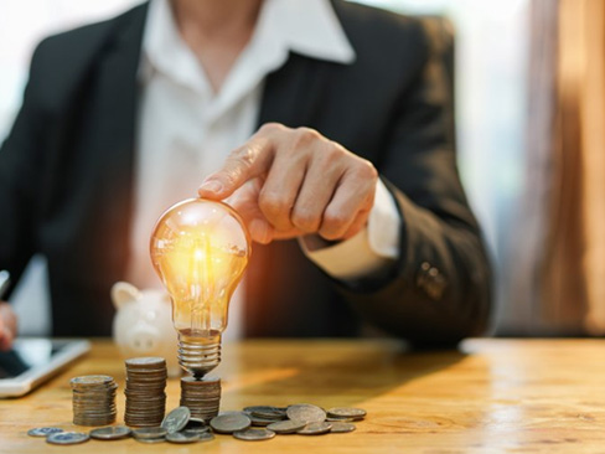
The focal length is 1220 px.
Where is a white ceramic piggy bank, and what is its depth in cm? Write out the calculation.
Location: (144, 324)
Edges: (119, 282), (176, 376)
Span in the image = sqrt((176 - 119)^2 + (376 - 282)^2) = 110 px
Real span: about 8.6 cm
Depth = focal length * real span / span in the image = 1220 * 8.6 / 110 = 95.4 cm
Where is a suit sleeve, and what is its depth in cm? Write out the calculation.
Location: (428, 226)
Edges: (423, 35), (428, 345)
Span in the image = sqrt((428 - 423)^2 + (345 - 35)^2) = 310 px
Real span: about 29.3 cm
Depth = focal length * real span / span in the image = 1220 * 29.3 / 310 = 115.3 cm
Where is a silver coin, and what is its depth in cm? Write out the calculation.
Location: (67, 438)
Edges: (46, 438), (89, 437)
Span in the image = sqrt((89 - 46)^2 + (438 - 437)^2) = 43 px
Real span: about 2.6 cm
Depth = focal length * real span / span in the image = 1220 * 2.6 / 43 = 73.8 cm
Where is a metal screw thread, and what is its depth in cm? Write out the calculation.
Location: (198, 354)
Edges: (179, 355), (220, 352)
Span in the image = sqrt((220 - 179)^2 + (355 - 352)^2) = 41 px
Real span: about 2.6 cm
Depth = focal length * real span / span in the image = 1220 * 2.6 / 41 = 77.4 cm
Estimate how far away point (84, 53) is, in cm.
134.3
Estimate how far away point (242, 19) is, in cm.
139.1
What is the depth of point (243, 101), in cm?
133.5
